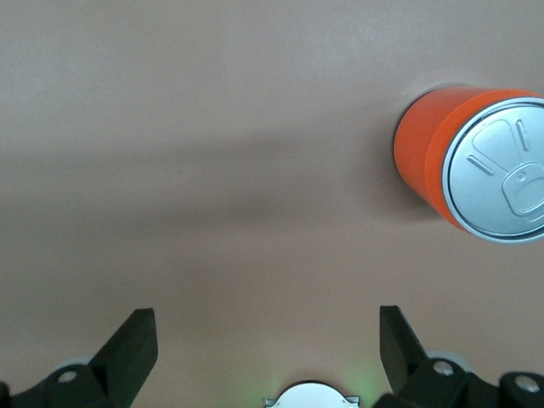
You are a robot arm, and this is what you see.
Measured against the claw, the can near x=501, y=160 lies right.
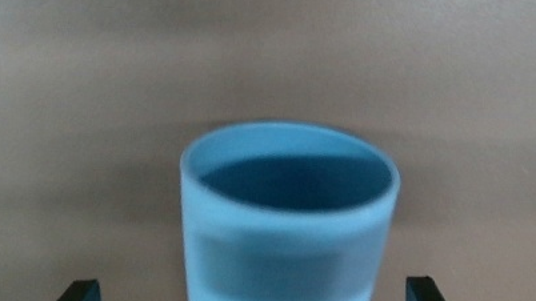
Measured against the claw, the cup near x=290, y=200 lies right.
